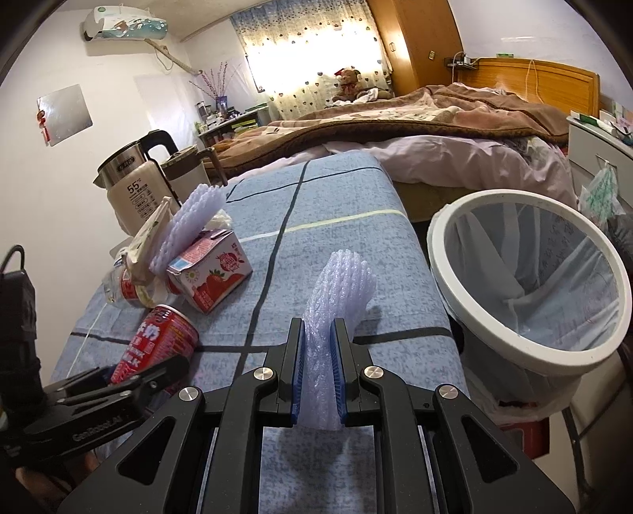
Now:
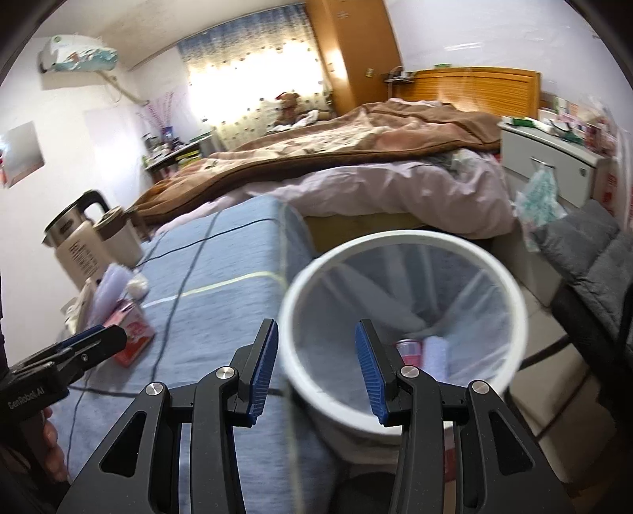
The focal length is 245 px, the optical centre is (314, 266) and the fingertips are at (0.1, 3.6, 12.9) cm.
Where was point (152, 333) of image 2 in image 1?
[248, 270]
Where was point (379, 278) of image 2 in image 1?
[495, 235]
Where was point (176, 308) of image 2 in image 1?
[280, 244]
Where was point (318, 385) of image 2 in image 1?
[481, 319]
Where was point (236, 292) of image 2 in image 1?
[367, 226]
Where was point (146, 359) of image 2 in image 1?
[240, 302]
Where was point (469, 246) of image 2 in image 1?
[576, 213]
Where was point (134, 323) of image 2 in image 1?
[227, 254]
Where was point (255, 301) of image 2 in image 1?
[396, 235]
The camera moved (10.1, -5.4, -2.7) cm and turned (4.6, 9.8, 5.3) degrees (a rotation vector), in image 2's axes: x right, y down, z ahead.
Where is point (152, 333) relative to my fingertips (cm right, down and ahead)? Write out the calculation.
Same point in image 1: (248, 270)
Lens distortion: too large to triangulate
Depth by eye: about 25.4 cm
Right of the camera: about -20.7 cm
Down from the camera: about 8.5 cm
From the fingertips = (right, down, depth) - fingertips = (-20.7, 8.5, 25.4) - (0.1, 3.6, 12.9) = (-20.8, 4.9, 12.5) cm
Would closing now pinch that exact spot? no
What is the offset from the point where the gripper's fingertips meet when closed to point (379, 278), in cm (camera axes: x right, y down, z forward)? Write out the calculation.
Same point in image 1: (495, 235)
Lens distortion: too large to triangulate
Depth by eye: about 32.2 cm
Right of the camera: about 8.7 cm
Down from the camera: about 1.6 cm
From the fingertips = (right, down, depth) - fingertips = (8.7, 1.6, 32.2) - (0.1, 3.6, 12.9) = (8.6, -2.0, 19.3) cm
Would closing now pinch that exact spot? no
